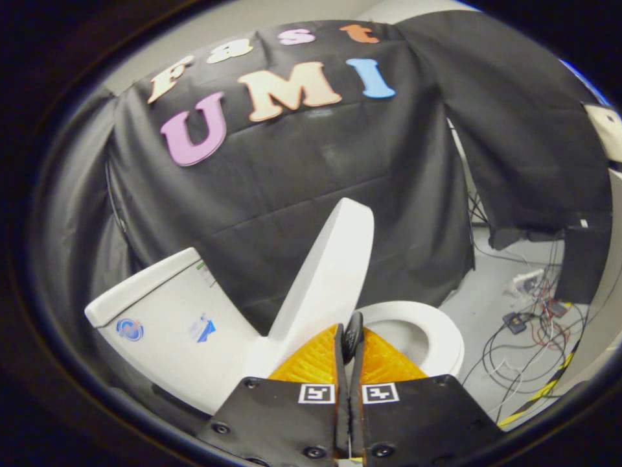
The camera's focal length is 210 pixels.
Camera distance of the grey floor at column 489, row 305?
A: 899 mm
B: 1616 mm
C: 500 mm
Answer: C
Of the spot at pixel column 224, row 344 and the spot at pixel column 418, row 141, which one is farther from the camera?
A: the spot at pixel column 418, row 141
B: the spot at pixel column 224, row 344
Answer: A
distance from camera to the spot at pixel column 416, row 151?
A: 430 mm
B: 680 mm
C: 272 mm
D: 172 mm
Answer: B
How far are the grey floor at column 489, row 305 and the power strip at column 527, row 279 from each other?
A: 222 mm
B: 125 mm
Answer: A
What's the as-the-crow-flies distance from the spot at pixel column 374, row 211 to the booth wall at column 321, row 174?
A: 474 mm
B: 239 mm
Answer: B
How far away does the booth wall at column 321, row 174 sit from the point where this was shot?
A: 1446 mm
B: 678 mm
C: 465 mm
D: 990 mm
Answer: B
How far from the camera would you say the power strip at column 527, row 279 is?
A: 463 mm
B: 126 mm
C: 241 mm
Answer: A
